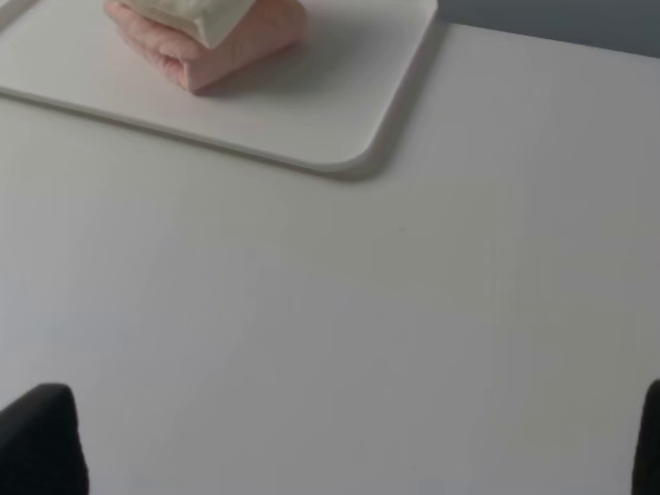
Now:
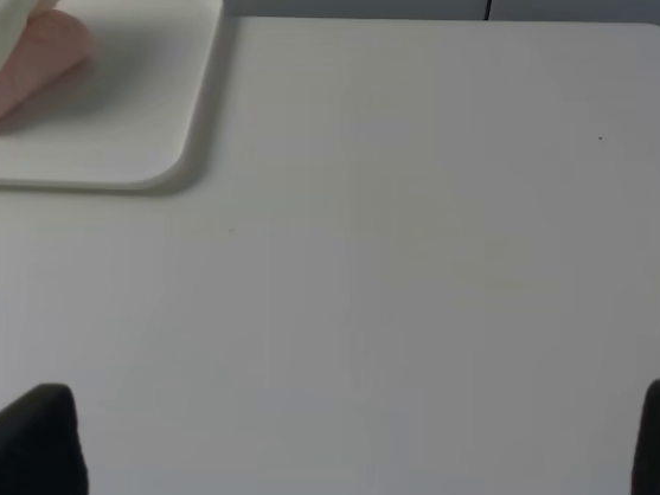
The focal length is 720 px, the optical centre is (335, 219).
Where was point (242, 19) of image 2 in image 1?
[452, 26]
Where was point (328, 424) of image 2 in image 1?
[463, 442]
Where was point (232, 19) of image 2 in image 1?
[443, 24]
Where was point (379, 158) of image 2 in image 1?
[568, 186]
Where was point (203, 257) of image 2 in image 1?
[370, 248]
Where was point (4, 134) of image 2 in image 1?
[215, 98]
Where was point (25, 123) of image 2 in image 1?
[235, 91]
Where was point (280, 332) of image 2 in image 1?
[431, 338]
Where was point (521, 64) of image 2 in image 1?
out of view
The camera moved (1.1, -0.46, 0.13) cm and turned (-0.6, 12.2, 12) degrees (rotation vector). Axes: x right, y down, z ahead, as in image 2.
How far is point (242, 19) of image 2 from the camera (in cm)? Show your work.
Same point in image 1: (452, 26)
Lens distortion: small
Corrected for the turn = (452, 26) rotated by (0.6, -12.2, -12) degrees = (256, 15)
Shift in x = 256 - 242 = 14 px
Pixels from centre = 256 - 335 = -79 px
Depth = (focal length * move right - pixels from centre * move ahead) / shift = (720 * 1.1 - (-79) * 0.13) / 14 = (792 - (-10.27)) / 14 = 802.27 / 14 = 57.3 cm
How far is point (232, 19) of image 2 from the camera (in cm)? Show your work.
Same point in image 1: (443, 24)
Lens distortion: small
Corrected for the turn = (443, 24) rotated by (0.6, -12.2, -12) degrees = (246, 14)
Shift in x = 246 - 232 = 14 px
Pixels from centre = 246 - 335 = -89 px
Depth = (focal length * move right - pixels from centre * move ahead) / shift = (720 * 1.1 - (-89) * 0.13) / 14 = (792 - (-11.57)) / 14 = 803.57 / 14 = 57.4 cm
